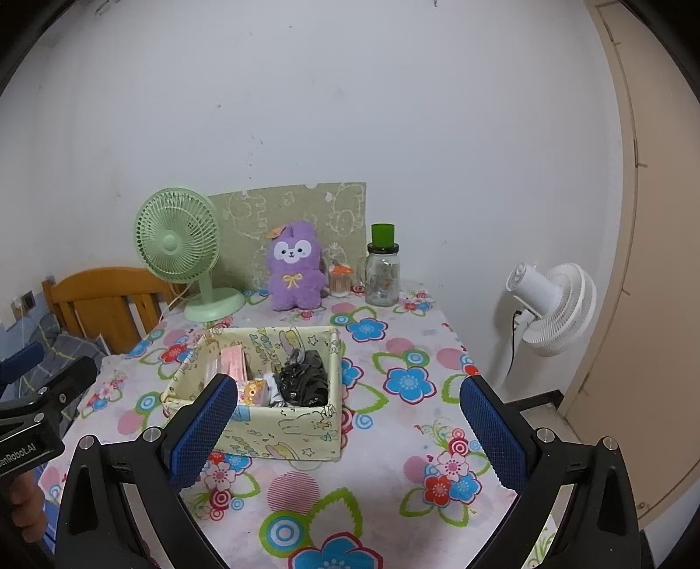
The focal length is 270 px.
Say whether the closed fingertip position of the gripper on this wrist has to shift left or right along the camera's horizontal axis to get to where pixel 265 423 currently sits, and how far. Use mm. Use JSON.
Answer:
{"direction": "left", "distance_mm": 83}

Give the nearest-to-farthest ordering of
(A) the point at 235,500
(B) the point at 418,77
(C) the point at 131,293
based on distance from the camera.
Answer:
(A) the point at 235,500
(B) the point at 418,77
(C) the point at 131,293

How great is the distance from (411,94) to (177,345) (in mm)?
836

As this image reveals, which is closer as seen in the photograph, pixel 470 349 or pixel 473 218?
pixel 473 218

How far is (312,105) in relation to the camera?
1.821 ft

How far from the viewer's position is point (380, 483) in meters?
0.247

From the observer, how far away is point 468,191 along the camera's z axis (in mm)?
660

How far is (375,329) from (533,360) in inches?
34.20

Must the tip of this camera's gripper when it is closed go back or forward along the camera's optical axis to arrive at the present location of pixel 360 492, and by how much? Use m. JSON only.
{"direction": "forward", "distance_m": 0.109}

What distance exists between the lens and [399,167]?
0.636 metres

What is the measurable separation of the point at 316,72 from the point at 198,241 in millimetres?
521

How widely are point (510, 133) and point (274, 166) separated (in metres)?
0.690

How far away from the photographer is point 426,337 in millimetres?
511

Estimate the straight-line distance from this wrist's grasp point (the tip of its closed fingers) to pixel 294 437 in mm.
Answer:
171

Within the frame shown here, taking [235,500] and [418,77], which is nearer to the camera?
[235,500]

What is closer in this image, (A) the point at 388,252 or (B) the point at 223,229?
(A) the point at 388,252

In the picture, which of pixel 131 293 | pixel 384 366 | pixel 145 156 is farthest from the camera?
pixel 131 293

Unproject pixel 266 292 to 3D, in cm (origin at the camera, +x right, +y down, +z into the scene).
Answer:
(-23.1, -2.2, 74.2)

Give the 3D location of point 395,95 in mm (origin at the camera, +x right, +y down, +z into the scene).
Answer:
(124, -533, 545)

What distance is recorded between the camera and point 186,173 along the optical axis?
605 millimetres

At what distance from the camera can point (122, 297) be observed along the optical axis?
725 millimetres

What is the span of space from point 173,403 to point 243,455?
0.369 feet

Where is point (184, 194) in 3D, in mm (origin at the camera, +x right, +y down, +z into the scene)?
(-330, -212, 442)

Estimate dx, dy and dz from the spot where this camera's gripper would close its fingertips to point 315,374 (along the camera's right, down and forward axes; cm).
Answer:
(-3.5, 4.2, 14.5)

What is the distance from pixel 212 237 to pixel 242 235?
0.199m

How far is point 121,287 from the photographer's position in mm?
697

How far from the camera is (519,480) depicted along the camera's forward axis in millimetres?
55
